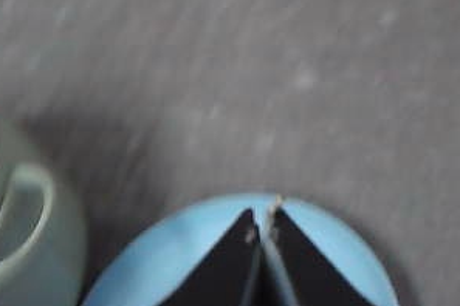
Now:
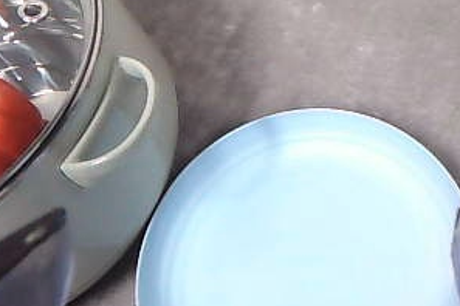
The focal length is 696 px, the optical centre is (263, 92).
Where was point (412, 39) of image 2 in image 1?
[308, 126]
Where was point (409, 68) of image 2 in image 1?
[309, 152]
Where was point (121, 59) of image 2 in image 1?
[18, 169]
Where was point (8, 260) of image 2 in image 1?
on the gripper
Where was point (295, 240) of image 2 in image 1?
out of view
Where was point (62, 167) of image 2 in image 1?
out of view
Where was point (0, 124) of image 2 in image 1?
out of view
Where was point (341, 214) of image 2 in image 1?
hidden
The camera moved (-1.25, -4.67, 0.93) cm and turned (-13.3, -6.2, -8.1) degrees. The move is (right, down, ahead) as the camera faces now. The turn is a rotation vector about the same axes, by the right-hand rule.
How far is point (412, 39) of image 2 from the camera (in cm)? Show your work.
Same point in image 1: (308, 126)
Lens distortion: small
Without the rotation = (308, 126) rotated by (13.3, 6.2, 8.1) degrees = (392, -26)
Disparity in y = -26 - 39 = -65 px
Pixels from centre = -26 - 92 = -118 px
Depth = (focal length · move down - pixels from centre · move ahead) / disparity = (696 · (-4.67) - (-118) · 0.93) / (-65) = (-3250.32 - (-109.74)) / (-65) = -3140.58 / (-65) = 48.3 cm
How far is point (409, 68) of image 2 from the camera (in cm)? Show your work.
Same point in image 1: (309, 152)
Lens distortion: small
Without the rotation = (309, 152) rotated by (13.3, 6.2, 8.1) degrees = (389, 1)
Disparity in y = 1 - 68 = -67 px
Pixels from centre = 1 - 92 = -91 px
Depth = (focal length · move down - pixels from centre · move ahead) / disparity = (696 · (-4.67) - (-91) · 0.93) / (-67) = (-3250.32 - (-84.63)) / (-67) = -3165.69 / (-67) = 47.2 cm
